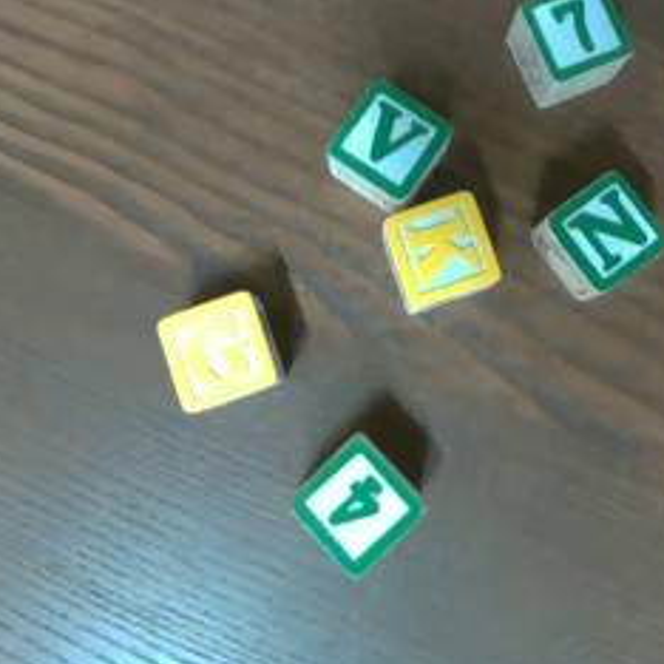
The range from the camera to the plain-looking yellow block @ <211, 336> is 0.282m.
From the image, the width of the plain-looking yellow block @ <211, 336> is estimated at 0.032m.
